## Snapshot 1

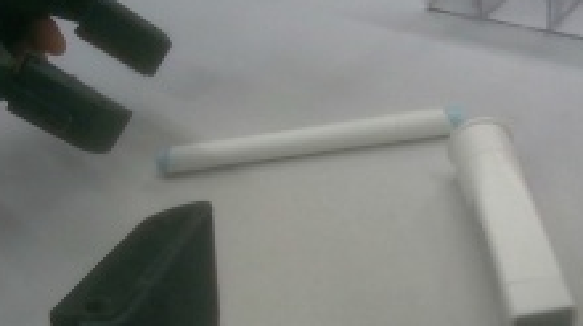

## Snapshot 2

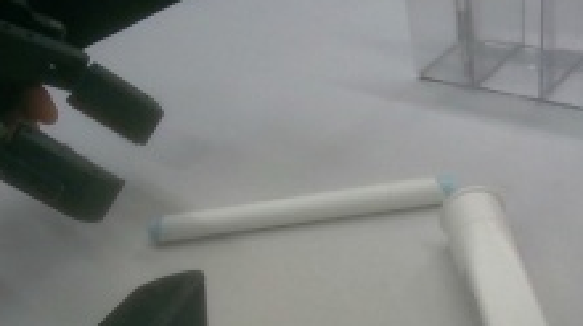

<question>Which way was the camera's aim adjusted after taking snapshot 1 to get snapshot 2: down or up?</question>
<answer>up</answer>
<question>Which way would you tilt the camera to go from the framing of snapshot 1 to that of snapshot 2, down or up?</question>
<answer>up</answer>
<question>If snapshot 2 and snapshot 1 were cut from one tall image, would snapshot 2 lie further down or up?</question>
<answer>up</answer>
